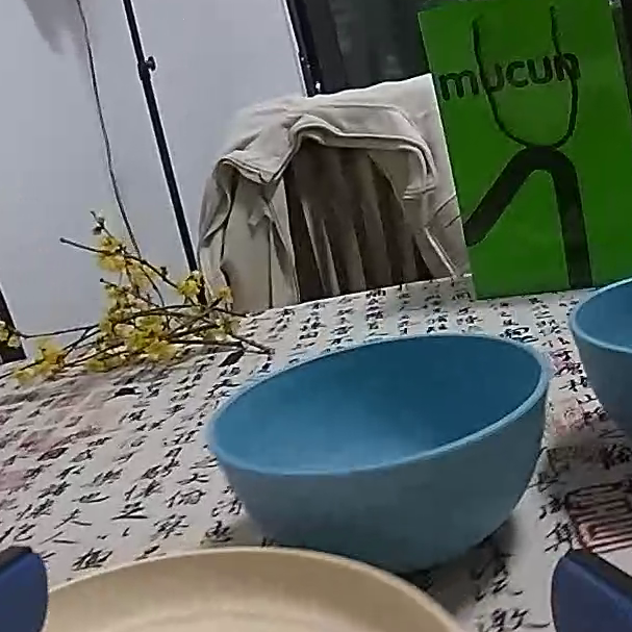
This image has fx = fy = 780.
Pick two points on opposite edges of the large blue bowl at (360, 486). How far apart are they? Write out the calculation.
Physical span ≈ 12.5 cm
Opposite edges: (228, 478), (542, 436)
Span in pixels = √((542 - 228)² + (478 - 436)²) = 317 px
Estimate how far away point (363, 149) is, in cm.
141.1
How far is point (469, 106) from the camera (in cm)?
67.0
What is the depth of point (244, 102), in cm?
201.4
